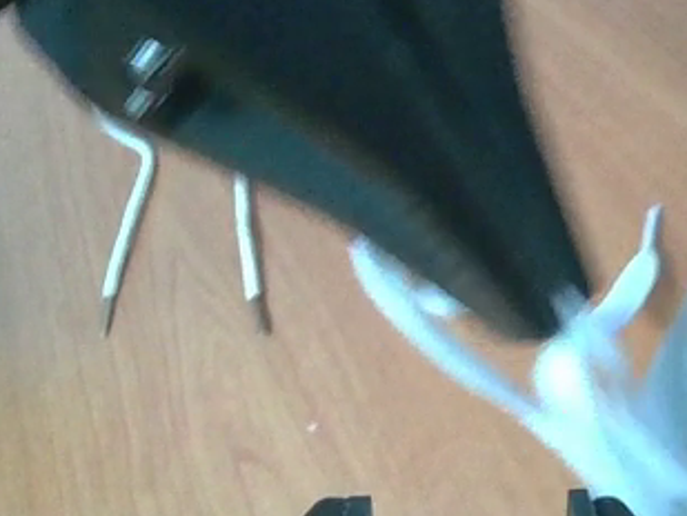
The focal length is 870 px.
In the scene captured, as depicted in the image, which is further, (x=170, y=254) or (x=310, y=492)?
(x=170, y=254)

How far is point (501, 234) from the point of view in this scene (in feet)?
0.361

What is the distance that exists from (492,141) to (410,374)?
189 mm

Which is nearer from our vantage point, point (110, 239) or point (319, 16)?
point (319, 16)

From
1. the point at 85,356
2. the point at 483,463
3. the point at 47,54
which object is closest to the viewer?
the point at 47,54

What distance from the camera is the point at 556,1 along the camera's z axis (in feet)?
1.112

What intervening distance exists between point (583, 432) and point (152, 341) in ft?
0.864

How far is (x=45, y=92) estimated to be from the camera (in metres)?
0.535

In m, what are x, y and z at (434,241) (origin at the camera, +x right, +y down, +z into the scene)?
(0.012, -0.002, 0.109)

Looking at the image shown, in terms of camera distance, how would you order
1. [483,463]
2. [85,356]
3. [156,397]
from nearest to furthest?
[483,463]
[156,397]
[85,356]

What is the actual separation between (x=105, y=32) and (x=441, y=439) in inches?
7.71

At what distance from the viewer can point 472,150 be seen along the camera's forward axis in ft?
0.346

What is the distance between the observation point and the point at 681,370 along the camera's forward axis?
6.97 inches

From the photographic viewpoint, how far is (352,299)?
1.045 ft

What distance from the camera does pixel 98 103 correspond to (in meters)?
0.130

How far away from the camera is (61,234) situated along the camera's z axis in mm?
445

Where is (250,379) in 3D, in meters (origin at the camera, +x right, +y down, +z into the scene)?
(-0.033, 0.044, 0.327)

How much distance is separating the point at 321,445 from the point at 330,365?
0.095ft

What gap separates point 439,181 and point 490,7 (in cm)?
2.2

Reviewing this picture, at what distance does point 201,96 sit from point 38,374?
298 mm

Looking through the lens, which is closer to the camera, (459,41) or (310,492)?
(459,41)

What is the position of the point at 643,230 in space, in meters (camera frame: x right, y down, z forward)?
(0.094, -0.009, 0.264)

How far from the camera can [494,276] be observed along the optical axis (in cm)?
11.2
